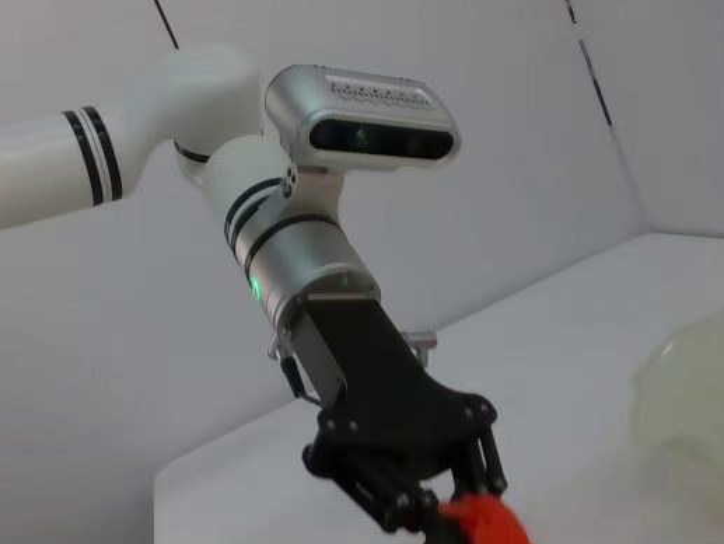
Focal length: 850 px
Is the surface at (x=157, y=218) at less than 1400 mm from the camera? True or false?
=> true
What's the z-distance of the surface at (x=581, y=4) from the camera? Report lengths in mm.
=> 902 mm.
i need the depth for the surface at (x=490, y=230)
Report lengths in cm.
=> 93.7 cm or so.
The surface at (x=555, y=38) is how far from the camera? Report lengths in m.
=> That's 0.927 m.
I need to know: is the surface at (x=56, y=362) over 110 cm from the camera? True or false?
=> false
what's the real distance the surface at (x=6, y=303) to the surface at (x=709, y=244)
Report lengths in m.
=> Around 0.691 m, point to point.
